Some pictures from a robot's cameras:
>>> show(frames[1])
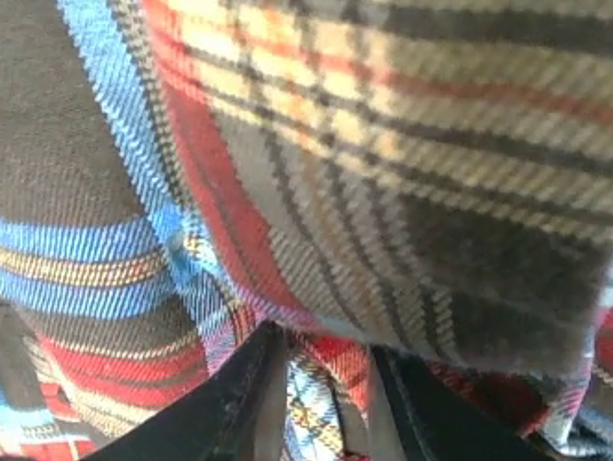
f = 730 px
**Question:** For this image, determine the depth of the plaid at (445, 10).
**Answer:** Relative to the camera, the plaid at (445, 10) sits at a depth of 7.2 cm.

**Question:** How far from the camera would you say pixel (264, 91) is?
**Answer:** Measured from the camera, pixel (264, 91) is 8.6 cm away.

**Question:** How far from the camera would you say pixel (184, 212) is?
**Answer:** The distance from the camera to pixel (184, 212) is 11.7 cm.

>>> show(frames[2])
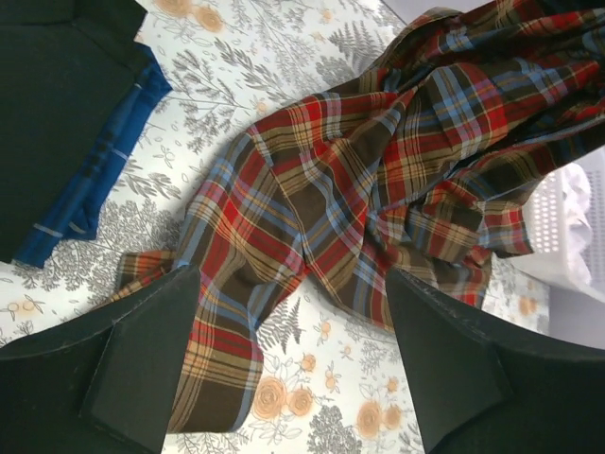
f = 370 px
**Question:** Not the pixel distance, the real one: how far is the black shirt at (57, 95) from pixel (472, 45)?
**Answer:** The 3D distance between the black shirt at (57, 95) and pixel (472, 45) comes to 38.6 cm.

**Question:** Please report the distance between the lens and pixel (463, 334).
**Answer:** In camera coordinates, pixel (463, 334) has a depth of 8.2 cm.

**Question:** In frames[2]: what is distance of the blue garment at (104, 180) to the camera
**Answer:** Measured from the camera, the blue garment at (104, 180) is 27.2 cm away.

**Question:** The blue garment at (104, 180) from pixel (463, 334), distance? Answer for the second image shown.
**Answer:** The Euclidean distance from the blue garment at (104, 180) to pixel (463, 334) measures 26.7 cm.

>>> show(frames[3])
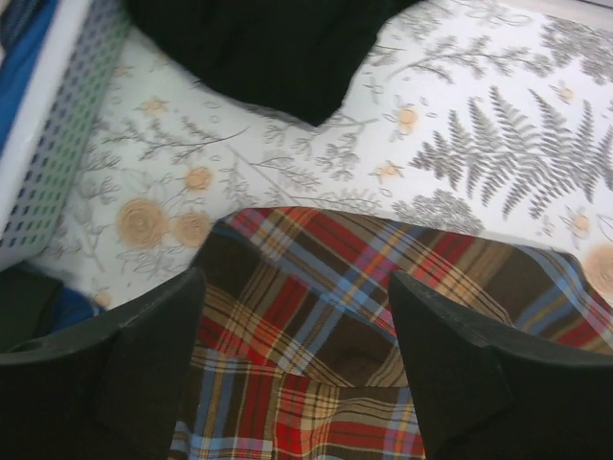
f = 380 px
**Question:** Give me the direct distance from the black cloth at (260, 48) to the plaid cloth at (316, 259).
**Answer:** As the crow flies, the black cloth at (260, 48) to the plaid cloth at (316, 259) is 14.7 cm.

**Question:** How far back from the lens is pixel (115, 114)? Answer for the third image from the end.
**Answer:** The distance from the camera to pixel (115, 114) is 10.8 cm.

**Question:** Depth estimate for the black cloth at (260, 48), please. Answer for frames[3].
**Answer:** The black cloth at (260, 48) is at a depth of 25.1 cm.

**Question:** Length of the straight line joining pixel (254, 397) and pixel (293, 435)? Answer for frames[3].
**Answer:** The actual distance between pixel (254, 397) and pixel (293, 435) is close to 3.6 cm.

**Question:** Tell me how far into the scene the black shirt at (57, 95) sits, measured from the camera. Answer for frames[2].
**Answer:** Seen from the camera, the black shirt at (57, 95) lies at a depth of 24.1 cm.

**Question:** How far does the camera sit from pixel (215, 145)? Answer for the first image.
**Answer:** Relative to the camera, pixel (215, 145) sits at a depth of 9.6 cm.

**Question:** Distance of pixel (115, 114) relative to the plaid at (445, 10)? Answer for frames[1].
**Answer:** Taking depth into account, the plaid at (445, 10) and pixel (115, 114) are 5.5 cm apart.

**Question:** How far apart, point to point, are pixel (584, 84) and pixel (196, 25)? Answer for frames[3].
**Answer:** The estimated distance from pixel (196, 25) to pixel (584, 84) is 29.4 cm.

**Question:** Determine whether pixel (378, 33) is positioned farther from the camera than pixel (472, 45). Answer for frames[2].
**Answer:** Yes

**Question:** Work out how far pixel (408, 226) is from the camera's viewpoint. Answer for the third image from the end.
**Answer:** The camera is separated from pixel (408, 226) by 9.3 cm.

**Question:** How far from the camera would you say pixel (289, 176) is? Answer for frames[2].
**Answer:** The depth of pixel (289, 176) is 38.8 cm.

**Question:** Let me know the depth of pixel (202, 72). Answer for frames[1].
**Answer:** The camera is separated from pixel (202, 72) by 8.8 cm.

